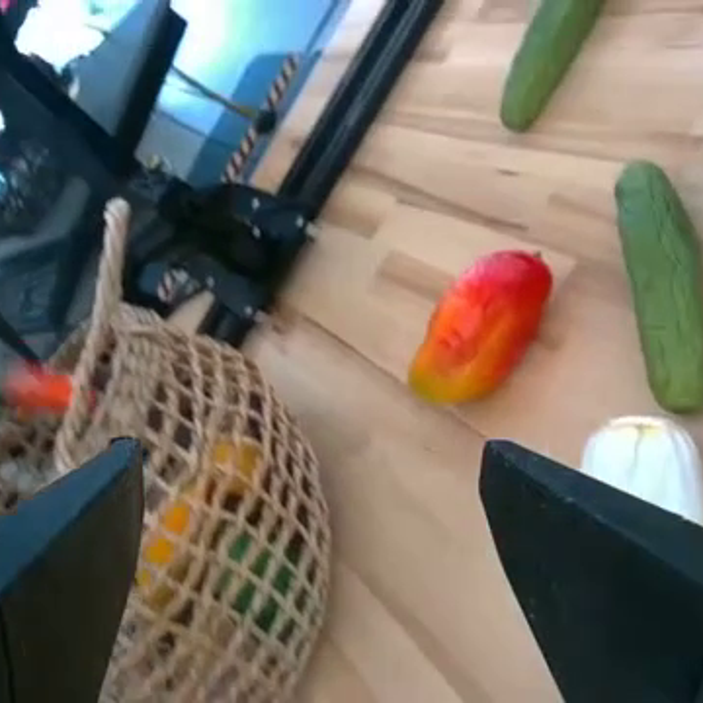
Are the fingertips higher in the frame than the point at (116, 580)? Yes.
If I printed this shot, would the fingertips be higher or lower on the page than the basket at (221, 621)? Higher.
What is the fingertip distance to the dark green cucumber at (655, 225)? Approximately 0.345 meters.
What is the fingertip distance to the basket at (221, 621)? Approximately 0.339 meters.
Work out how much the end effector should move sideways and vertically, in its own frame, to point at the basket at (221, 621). Left: 0.037 meters, down: 0.249 meters.
